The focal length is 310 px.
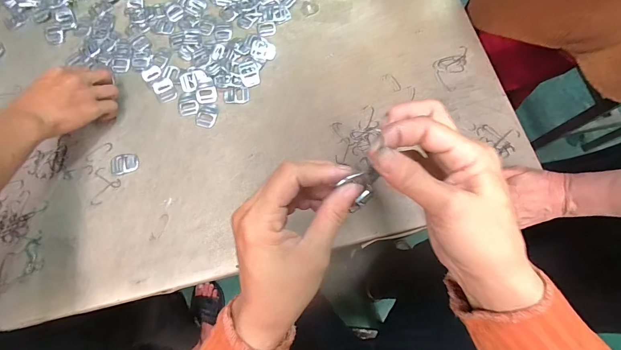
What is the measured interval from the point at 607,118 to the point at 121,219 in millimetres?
1364

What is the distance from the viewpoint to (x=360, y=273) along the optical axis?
3.724 ft

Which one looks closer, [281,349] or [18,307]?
[281,349]

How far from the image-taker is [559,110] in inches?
50.32

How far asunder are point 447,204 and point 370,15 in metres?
0.455

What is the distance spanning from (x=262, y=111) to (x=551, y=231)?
2.017ft

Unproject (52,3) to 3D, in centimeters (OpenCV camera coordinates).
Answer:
(-45.3, -30.1, 55.0)

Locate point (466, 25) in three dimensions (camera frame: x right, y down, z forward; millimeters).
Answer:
(259, -247, 520)

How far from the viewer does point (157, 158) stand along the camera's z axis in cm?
45.5

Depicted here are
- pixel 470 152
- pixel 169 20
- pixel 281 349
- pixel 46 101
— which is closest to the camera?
pixel 470 152

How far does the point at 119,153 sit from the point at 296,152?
25.8 cm

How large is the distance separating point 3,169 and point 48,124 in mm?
79

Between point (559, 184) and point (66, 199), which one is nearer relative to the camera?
point (559, 184)

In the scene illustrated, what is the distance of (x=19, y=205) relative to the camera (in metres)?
0.432

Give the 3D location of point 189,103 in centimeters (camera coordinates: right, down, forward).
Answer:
(-18.5, -10.9, 47.8)

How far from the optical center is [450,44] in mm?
503

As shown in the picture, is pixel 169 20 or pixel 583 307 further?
pixel 583 307

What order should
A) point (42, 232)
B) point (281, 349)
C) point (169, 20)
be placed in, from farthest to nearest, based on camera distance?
point (169, 20)
point (42, 232)
point (281, 349)

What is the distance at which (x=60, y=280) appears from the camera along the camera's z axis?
1.320 feet

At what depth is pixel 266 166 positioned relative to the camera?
44.4cm

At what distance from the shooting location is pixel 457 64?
0.495 m

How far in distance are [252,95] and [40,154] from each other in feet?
1.047

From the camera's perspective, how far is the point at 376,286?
1044mm
